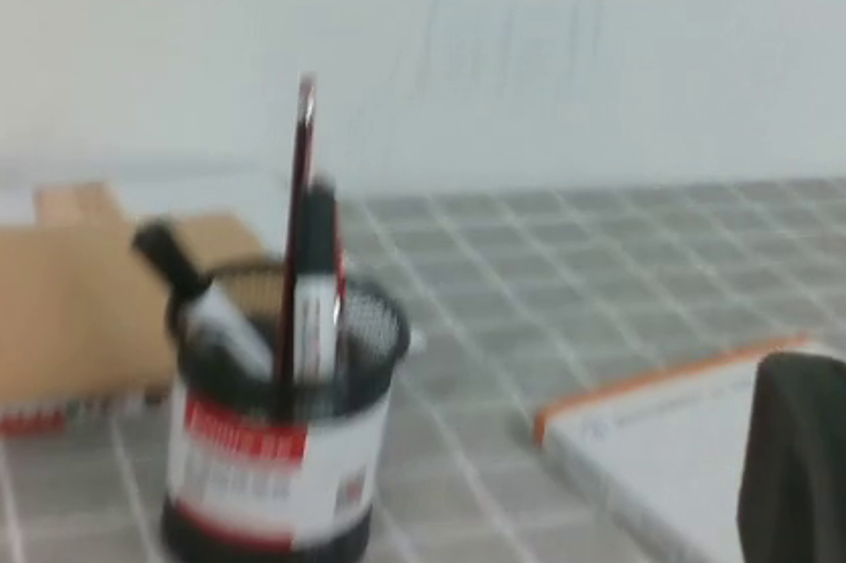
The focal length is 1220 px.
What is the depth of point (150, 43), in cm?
69.2
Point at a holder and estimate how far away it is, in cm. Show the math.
Position in the image: (278, 460)
Edges: (170, 431), (383, 435)
Size in pixels = sqrt((383 - 170)^2 + (435 - 431)^2) = 213 px
Physical size ≈ 7.8 cm
Distance from the camera = focal length * physical size / size in pixels = 1220 * 7.8 / 213 = 44.7 cm
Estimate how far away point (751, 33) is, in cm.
82.7
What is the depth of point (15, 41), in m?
0.66
